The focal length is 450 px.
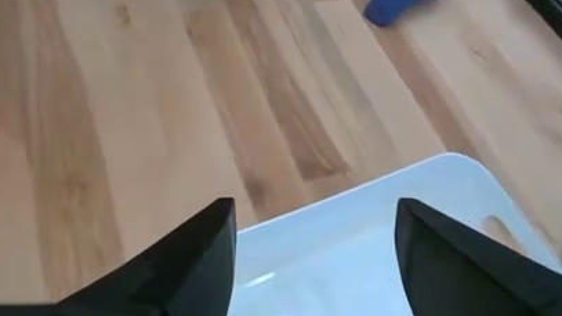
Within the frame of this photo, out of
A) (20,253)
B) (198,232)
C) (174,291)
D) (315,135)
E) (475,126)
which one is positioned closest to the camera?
(174,291)

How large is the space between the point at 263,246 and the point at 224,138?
4.70 inches

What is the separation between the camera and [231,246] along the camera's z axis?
0.097 metres

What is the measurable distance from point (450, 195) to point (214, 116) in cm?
17.8

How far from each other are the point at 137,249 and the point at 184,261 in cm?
22.4

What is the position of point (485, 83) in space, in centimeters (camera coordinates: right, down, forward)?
(19.6, -7.2, 42.9)

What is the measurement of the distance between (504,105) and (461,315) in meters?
0.394

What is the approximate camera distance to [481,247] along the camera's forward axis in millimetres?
78

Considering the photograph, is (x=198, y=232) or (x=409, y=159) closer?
(x=198, y=232)

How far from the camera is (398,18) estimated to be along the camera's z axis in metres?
0.455

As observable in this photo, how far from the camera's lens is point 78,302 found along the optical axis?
0.060 metres

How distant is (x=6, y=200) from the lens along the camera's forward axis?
277 millimetres

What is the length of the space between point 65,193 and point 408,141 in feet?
0.856

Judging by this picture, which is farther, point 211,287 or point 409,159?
point 409,159

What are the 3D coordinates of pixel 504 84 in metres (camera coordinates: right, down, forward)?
(0.218, -0.071, 0.434)

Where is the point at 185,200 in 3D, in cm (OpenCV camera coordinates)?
(-6.5, 2.9, 30.3)

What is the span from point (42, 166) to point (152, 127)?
0.255 ft

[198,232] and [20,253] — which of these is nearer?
[198,232]

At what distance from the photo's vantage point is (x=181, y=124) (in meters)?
0.334

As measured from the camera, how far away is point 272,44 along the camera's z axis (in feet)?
1.308

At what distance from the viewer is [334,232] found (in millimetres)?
290

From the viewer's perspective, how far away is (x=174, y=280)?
0.066 metres

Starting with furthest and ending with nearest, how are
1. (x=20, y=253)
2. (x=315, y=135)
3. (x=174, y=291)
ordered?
(x=315, y=135) → (x=20, y=253) → (x=174, y=291)
